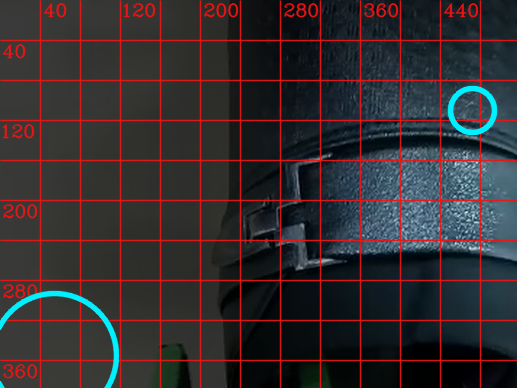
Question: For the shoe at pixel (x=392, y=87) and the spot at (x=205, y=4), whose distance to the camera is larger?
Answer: spot at (x=205, y=4)

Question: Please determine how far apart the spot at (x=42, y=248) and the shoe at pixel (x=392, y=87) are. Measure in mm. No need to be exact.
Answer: 148

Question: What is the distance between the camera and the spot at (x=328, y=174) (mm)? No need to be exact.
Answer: 106

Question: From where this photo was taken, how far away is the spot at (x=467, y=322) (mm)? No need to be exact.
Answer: 91

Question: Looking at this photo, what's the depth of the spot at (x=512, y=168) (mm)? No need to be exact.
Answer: 101

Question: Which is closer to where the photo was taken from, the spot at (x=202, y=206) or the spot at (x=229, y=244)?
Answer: spot at (x=229, y=244)

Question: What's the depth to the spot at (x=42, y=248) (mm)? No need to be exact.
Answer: 193

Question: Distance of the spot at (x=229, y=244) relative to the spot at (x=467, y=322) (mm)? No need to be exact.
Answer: 56

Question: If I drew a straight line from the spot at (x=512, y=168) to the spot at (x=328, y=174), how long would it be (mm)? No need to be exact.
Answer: 39

